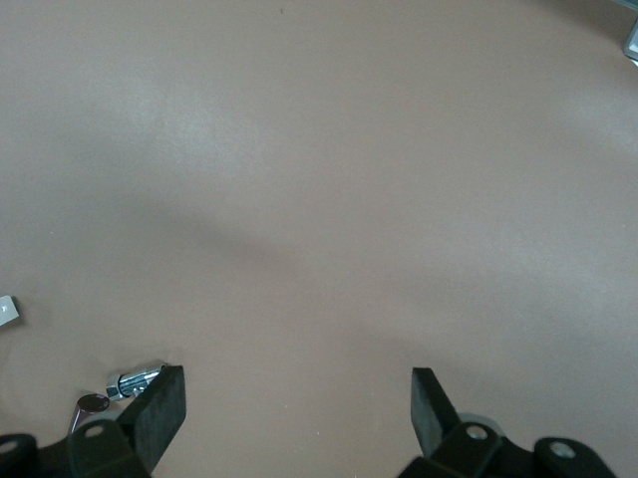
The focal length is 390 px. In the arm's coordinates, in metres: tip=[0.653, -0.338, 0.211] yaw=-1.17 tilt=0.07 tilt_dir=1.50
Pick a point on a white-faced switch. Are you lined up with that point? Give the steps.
White-faced switch: at (7, 308)
Going straight down, the gripper lands at: (325, 294)
Error right in the image: about -0.330 m
Error up in the image: about -0.014 m
Image right, in the arm's axes = (cos(yaw), sin(yaw)) = (cos(-1.17), sin(-1.17)) = (0.390, -0.921)
Image up, in the arm's axes = (-sin(yaw), cos(yaw)) = (0.921, 0.390)
Move = error right * image right + error up * image up = -0.330 * (0.390, -0.921) + (-0.014) * (0.921, 0.390) = (-0.142, 0.298) m
Target = tip + move = (0.653, -0.338) + (-0.142, 0.298) = (0.511, -0.040) m
Length of the move = sqrt((-0.142)^2 + 0.298^2) = 0.330 m
Lined up (within 0.02 m)? 0.330 >= 0.02, so no
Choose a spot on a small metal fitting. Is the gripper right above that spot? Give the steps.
Small metal fitting: at (125, 385)
Going straight down, the gripper lands at: (325, 294)
Error right in the image: about -0.200 m
Error up in the image: about -0.089 m
Image right, in the arm's axes = (cos(yaw), sin(yaw)) = (cos(-1.17), sin(-1.17)) = (0.390, -0.921)
Image up, in the arm's axes = (-sin(yaw), cos(yaw)) = (0.921, 0.390)
Move = error right * image right + error up * image up = -0.200 * (0.390, -0.921) + (-0.089) * (0.921, 0.390) = (-0.160, 0.149) m
Target = tip + move = (0.653, -0.338) + (-0.160, 0.149) = (0.493, -0.189) m
Length of the move = sqrt((-0.160)^2 + 0.149^2) = 0.219 m
Lined up (within 0.02 m)? 0.219 >= 0.02, so no
